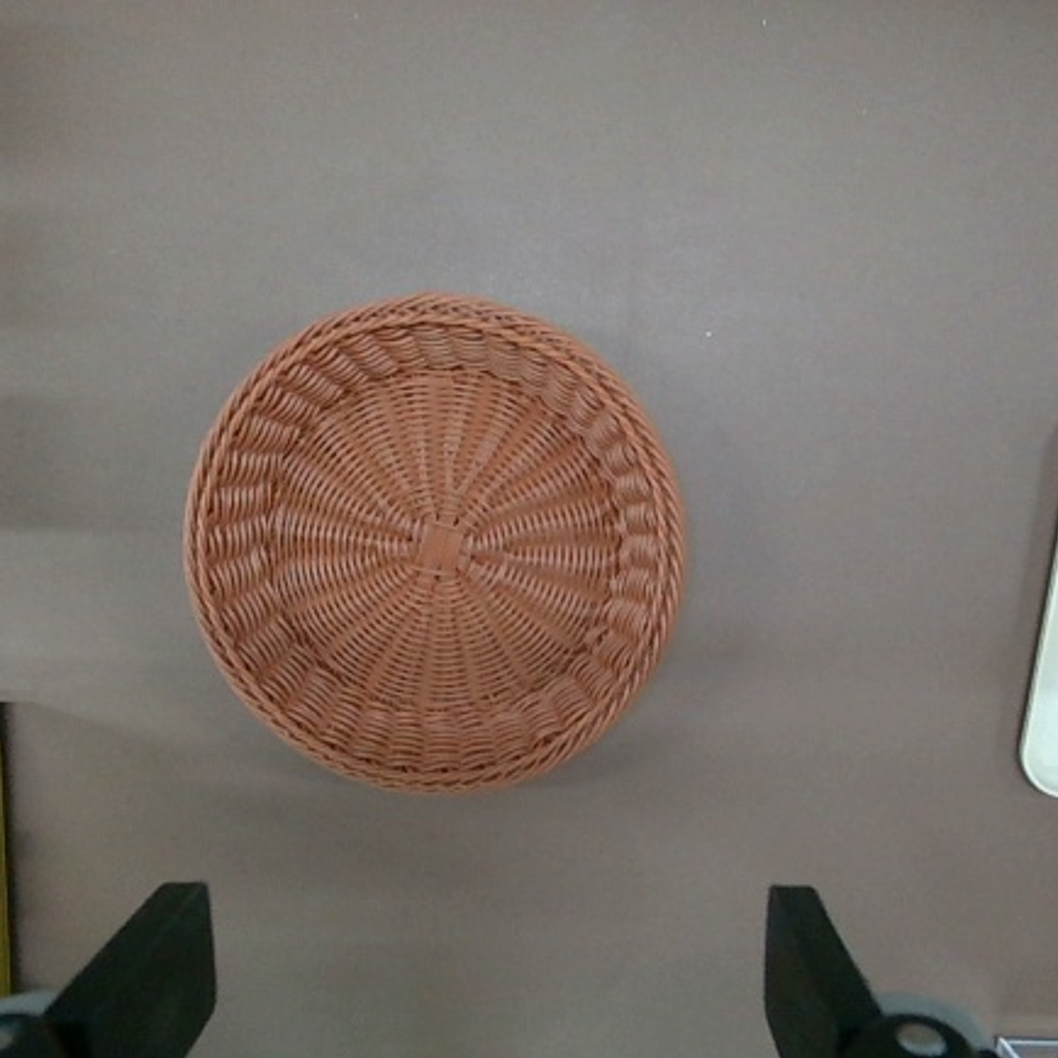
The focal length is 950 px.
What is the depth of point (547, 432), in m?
0.587
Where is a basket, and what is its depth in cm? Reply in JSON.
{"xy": [440, 513], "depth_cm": 59.6}
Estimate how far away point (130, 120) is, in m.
0.563
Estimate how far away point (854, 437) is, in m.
0.606
